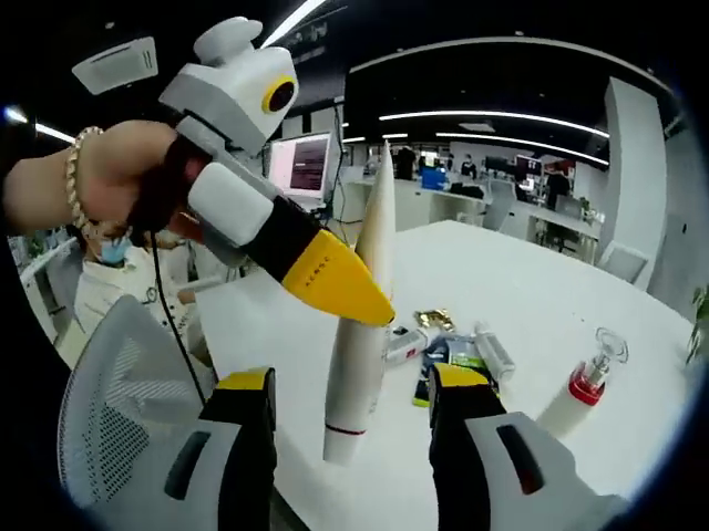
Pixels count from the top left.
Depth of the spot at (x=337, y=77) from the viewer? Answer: 0.459 m
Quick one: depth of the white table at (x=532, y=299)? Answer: 0.437 m
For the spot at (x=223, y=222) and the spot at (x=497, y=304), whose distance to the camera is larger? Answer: The spot at (x=497, y=304)
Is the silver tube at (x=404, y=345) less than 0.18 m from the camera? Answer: No
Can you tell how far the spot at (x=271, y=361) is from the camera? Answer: 0.314 m
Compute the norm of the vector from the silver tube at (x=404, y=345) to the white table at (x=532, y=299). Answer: 0.386 m
